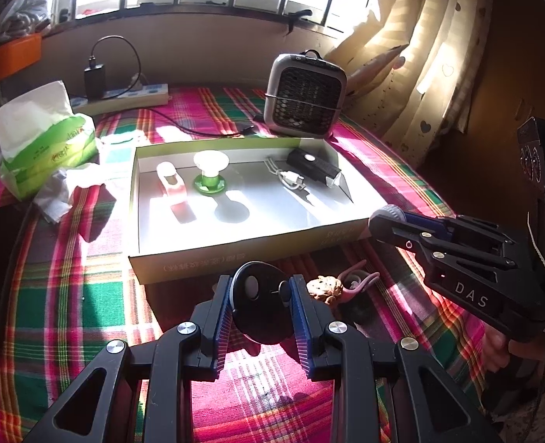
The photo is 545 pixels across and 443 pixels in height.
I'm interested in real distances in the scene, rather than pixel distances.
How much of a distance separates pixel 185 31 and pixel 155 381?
654 millimetres

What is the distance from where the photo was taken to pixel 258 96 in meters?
0.507

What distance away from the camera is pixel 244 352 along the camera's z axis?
14.3cm

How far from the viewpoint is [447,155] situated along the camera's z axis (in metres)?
0.800

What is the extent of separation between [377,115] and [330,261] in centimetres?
72.6

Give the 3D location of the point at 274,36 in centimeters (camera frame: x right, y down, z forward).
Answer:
(1.3, -49.7, 50.7)

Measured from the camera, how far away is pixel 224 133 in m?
0.340

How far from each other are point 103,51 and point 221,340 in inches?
25.98

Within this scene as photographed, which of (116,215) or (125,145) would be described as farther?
(125,145)

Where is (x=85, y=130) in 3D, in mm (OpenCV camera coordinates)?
(-234, -116, 219)

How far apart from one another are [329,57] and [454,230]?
582 mm

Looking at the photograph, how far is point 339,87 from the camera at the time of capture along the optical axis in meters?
0.311

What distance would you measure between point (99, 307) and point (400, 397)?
0.186m

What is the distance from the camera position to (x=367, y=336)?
0.551ft

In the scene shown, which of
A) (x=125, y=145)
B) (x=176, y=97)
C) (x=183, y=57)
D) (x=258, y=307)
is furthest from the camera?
(x=183, y=57)

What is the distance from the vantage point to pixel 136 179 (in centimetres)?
20.7

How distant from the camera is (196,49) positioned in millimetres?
465

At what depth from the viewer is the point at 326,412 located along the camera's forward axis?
12.1 centimetres

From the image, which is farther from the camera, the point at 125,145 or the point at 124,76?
the point at 124,76

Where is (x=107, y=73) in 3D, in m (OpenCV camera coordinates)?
(-0.402, -0.368, 0.404)

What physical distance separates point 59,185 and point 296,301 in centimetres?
25.9

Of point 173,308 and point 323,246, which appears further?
point 323,246

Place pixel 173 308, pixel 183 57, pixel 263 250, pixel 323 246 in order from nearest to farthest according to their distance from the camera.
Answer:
pixel 173 308 < pixel 263 250 < pixel 323 246 < pixel 183 57
